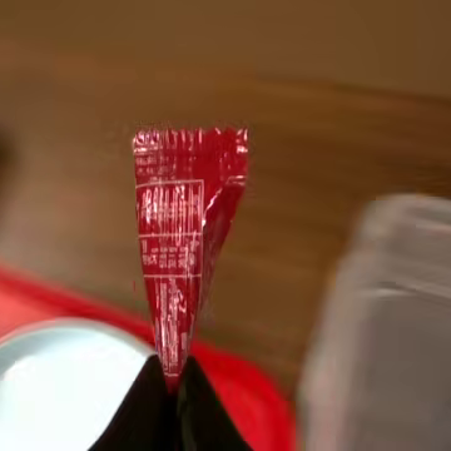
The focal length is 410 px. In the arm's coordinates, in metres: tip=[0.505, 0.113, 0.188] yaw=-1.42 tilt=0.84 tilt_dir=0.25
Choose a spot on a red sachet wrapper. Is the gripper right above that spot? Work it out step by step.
Red sachet wrapper: pixel (186, 214)
Where the gripper would land: (202, 389)
Gap right in the picture ≈ 0.005 m, after correcting for the viewing angle (in raw pixels, the point is left of the landing spot)
Gap up in the picture ≈ 0.031 m
Picture right, in the arm's axes = (cos(yaw), sin(yaw)) = (cos(-1.42), sin(-1.42)) = (0.150, -0.989)
Picture up, in the arm's axes = (-sin(yaw), cos(yaw)) = (0.989, 0.150)
Move = gap right × picture right + gap up × picture up = 0.005 × (0.150, -0.989) + 0.031 × (0.989, 0.150) = (0.031, 0.000) m
Target = tip + move = (0.505, 0.113) + (0.031, 0.000) = (0.536, 0.113) m
Distance to move = √(0.031² + 0.000²) = 0.031 m
Lined up (within 0.02 m)? 0.031 ≥ 0.02, so no
